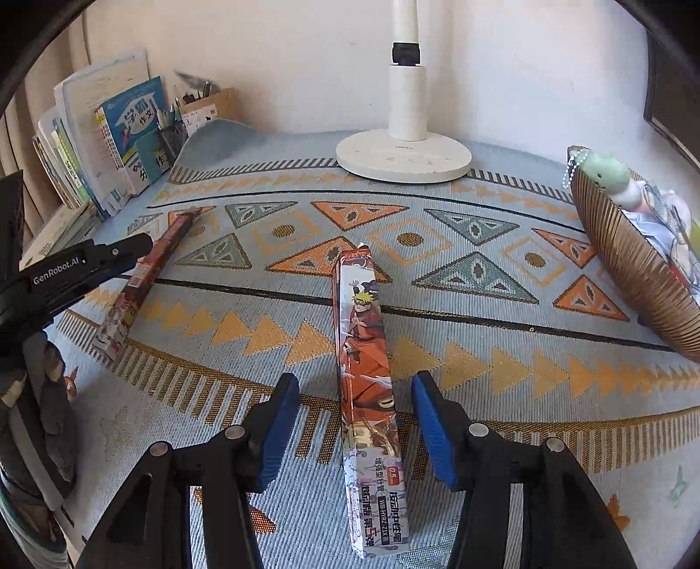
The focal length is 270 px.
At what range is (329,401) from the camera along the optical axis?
0.123 metres

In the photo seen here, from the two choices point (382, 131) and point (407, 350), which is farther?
point (382, 131)

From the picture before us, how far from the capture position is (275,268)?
7.12 inches

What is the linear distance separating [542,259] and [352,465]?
19.2cm

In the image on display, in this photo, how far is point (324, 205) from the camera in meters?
0.223

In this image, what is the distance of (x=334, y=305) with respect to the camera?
156mm

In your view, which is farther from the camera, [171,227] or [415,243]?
[171,227]

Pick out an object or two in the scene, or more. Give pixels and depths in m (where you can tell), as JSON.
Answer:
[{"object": "patterned mat", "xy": [481, 350], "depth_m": 0.131}, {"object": "dark red box", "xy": [140, 280], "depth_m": 0.173}, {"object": "ribbed brown bowl", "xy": [630, 272]}, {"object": "orange cartoon box", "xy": [368, 394], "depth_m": 0.102}, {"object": "white desk lamp", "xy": [405, 153], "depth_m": 0.249}]

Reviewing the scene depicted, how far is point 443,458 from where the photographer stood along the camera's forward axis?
2.96 inches

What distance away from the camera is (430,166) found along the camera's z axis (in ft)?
0.746

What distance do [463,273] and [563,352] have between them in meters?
0.084

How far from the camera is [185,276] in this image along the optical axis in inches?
7.36

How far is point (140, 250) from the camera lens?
0.163 metres

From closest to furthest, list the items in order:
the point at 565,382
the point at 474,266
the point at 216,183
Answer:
the point at 565,382
the point at 474,266
the point at 216,183

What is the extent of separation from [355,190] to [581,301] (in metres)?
0.214

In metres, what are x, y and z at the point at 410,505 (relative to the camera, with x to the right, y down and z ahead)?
(0.024, 0.083, 0.091)

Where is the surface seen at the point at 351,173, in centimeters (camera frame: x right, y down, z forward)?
(-0.2, -14.5, 25.9)

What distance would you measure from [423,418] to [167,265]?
0.769 ft
